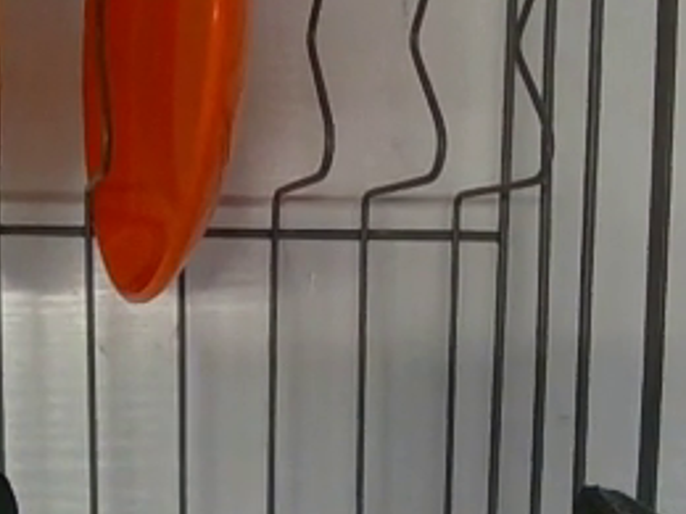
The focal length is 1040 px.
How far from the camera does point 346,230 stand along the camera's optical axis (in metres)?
0.368

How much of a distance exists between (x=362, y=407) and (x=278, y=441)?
0.033m

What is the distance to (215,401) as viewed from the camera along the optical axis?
364 mm

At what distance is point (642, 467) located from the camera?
14.67 inches

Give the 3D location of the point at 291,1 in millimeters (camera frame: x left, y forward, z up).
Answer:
(18, 368, 86)

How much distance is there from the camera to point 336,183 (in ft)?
1.206

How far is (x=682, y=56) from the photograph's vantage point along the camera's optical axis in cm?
37.6

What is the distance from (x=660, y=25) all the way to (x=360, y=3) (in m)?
0.106

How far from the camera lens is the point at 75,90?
1.190ft

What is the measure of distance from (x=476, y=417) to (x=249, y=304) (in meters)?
0.091

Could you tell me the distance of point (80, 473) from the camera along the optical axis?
1.185ft

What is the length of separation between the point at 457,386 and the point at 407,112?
0.321 feet

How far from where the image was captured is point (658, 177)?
0.375 m

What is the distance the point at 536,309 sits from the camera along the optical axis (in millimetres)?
372

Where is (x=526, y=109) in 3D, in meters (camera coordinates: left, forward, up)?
(-0.064, 0.372, 0.051)

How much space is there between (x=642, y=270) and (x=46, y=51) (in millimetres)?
221

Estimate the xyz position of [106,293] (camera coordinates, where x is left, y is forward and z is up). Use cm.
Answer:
(8.3, 36.3, -1.3)

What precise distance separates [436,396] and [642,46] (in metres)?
0.142
